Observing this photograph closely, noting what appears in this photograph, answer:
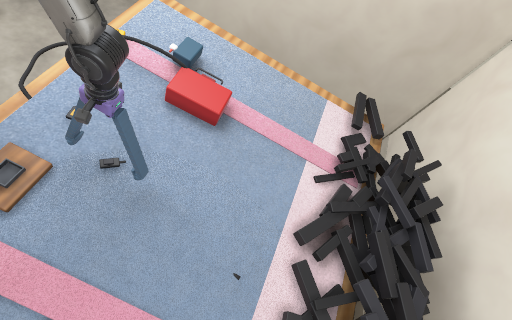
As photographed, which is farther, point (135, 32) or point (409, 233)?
point (135, 32)

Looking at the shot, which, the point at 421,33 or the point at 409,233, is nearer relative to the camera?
the point at 409,233

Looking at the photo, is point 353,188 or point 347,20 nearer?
point 353,188

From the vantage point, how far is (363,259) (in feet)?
3.585

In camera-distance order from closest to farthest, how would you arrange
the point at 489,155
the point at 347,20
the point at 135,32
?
1. the point at 135,32
2. the point at 489,155
3. the point at 347,20

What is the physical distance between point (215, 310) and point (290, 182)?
0.530 meters

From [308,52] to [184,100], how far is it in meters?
1.461

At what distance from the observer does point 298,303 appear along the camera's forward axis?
0.967 meters

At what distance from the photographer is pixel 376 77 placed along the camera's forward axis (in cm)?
223.1

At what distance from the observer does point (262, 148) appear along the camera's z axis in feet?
3.981

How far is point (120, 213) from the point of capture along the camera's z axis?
0.910 meters

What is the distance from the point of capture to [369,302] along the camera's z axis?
0.911 metres

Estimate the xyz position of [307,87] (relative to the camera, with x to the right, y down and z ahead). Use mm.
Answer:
(257, -361, 1497)

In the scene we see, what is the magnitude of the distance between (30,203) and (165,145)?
422 millimetres

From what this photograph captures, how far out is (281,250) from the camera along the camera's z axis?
1032 millimetres

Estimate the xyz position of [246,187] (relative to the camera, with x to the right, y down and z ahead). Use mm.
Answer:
(-35, 101, 1103)

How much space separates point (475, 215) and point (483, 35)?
1.130 meters

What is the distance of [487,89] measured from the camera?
173.2 centimetres

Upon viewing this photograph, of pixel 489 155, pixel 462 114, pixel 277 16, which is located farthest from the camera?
pixel 277 16

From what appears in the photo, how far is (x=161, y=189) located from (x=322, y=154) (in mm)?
688

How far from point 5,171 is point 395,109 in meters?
2.410

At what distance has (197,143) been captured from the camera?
1119 mm

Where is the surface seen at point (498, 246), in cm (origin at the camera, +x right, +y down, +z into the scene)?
(97.1, 34.6, 120.2)
